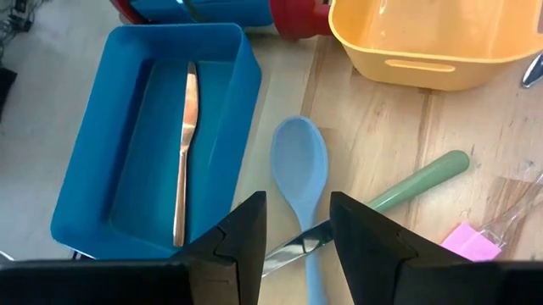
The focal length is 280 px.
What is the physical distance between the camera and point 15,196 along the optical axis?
1.783 meters

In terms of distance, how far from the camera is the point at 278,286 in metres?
0.268

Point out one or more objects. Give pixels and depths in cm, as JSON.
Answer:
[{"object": "pale blue spoon", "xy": [302, 169], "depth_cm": 26.8}, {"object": "green-handled knife", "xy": [405, 183], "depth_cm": 24.2}]

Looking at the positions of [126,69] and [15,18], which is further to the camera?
[15,18]

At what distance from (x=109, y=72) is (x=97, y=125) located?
0.065 m

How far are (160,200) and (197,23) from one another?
207 millimetres

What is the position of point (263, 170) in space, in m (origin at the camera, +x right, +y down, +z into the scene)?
(-0.011, 0.017, 0.296)

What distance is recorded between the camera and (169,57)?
357 mm

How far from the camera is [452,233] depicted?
22.4 centimetres

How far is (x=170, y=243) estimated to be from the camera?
1.041 feet

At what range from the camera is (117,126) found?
34.7cm

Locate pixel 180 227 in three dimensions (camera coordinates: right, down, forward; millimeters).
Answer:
(-106, 82, 312)

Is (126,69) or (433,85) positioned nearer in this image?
(433,85)

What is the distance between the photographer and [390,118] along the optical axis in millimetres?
261

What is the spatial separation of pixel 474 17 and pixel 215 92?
27.3 centimetres

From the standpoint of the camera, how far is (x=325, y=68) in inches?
11.57

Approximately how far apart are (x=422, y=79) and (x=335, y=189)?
122 mm

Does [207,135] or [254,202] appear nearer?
[254,202]
